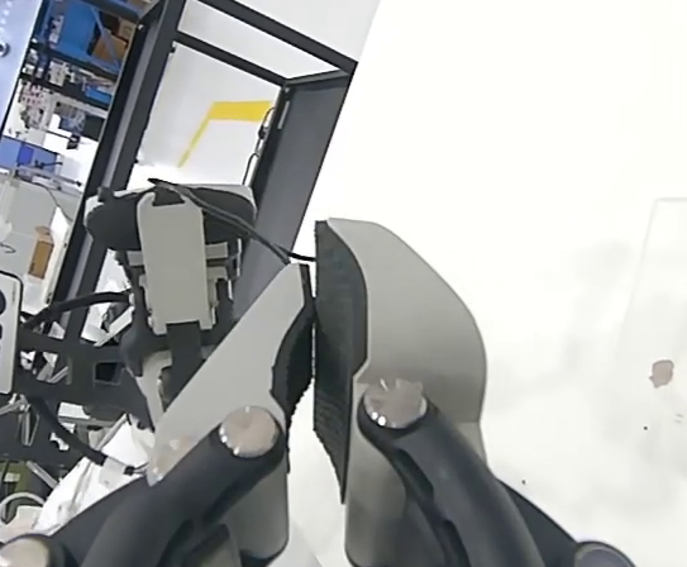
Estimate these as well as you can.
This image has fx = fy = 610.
Q1. From this vantage point, how far off is the point at (578, 143)? Answer in cm.
A1. Maybe 35.7 centimeters.

Q2. Which of the point at (32, 37) and the point at (420, 198) is at the front, depth-wise?
A2. I'd say the point at (420, 198).

Q3. Which one's further back, the point at (571, 143) or the point at (499, 37)?
A3. The more distant is the point at (499, 37).

Q4. Where along the depth axis is the point at (567, 330), counting from the camera? Answer in cm.
A4. The point at (567, 330) sits about 34.1 centimeters away.

Q5. Quick one: depth of the point at (325, 194)? Answer in cm.
A5. I'd estimate 61.9 centimeters.

